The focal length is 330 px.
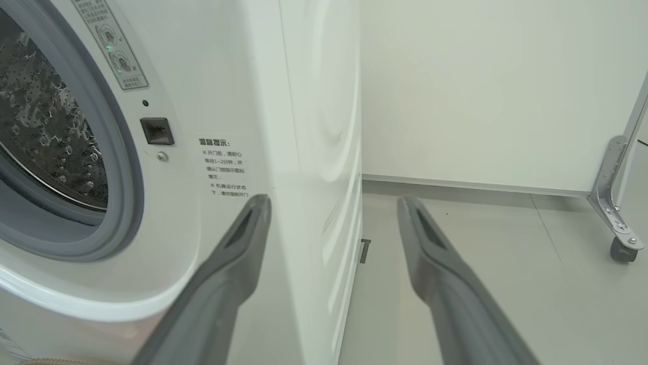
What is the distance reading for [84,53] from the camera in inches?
8.70

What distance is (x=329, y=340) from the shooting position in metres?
0.451

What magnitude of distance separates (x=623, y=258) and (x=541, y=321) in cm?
28.6

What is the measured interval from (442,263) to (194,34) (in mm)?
177

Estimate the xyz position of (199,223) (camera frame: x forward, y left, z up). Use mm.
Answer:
(260, 100, -33)

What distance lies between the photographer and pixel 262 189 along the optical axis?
0.229 m

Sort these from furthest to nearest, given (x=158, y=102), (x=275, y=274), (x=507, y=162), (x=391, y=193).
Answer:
1. (x=391, y=193)
2. (x=507, y=162)
3. (x=275, y=274)
4. (x=158, y=102)

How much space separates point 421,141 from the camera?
0.854 meters

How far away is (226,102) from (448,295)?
0.170 m

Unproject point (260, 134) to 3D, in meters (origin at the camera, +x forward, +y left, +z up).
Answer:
(0.208, 0.040, 0.030)

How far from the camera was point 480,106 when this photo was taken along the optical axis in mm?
770

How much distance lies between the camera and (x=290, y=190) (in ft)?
0.849

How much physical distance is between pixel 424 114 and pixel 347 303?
0.491 m

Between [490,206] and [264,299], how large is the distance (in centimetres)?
80.8

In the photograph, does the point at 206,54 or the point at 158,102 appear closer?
the point at 206,54

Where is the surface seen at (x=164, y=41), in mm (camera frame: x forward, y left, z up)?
(185, 93, 82)

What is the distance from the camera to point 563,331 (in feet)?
1.951

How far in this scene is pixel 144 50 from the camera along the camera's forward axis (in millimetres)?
190

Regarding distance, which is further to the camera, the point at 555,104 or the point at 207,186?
the point at 555,104

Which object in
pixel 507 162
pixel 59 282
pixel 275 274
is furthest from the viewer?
pixel 507 162

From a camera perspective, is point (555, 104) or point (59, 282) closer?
point (59, 282)

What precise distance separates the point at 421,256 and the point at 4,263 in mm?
554

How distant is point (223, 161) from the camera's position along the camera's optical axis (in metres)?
0.222
